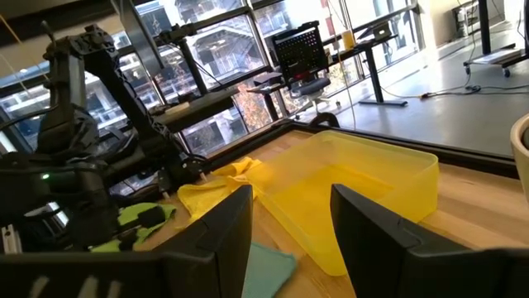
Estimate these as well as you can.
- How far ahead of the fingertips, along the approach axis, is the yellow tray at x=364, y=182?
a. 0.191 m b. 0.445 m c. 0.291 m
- c.
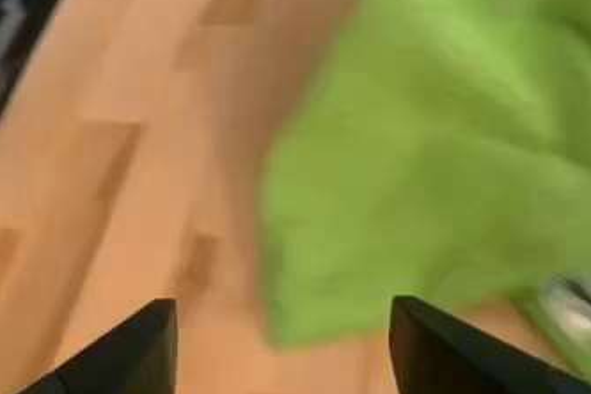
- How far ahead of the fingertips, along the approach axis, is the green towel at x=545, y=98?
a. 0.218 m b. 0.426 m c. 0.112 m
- c.
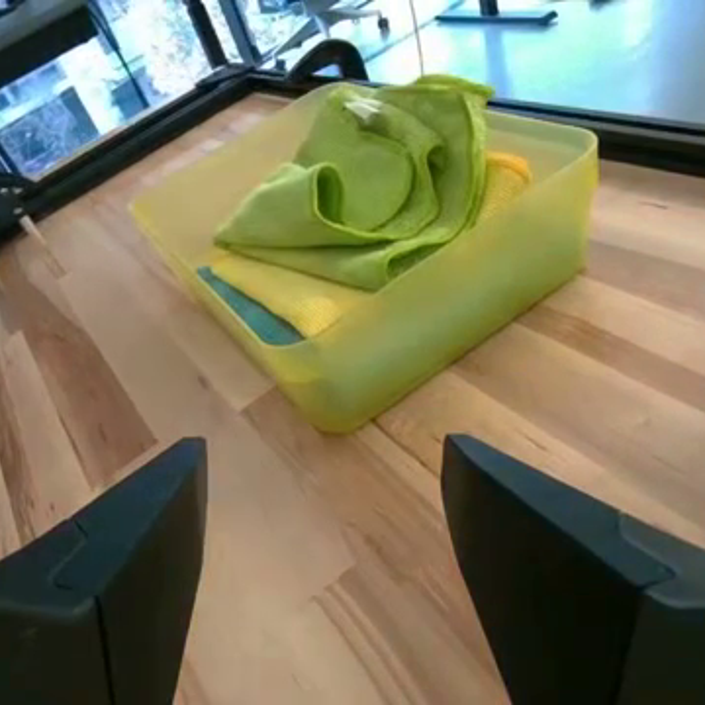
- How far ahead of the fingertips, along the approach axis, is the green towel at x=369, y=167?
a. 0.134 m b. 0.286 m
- b.
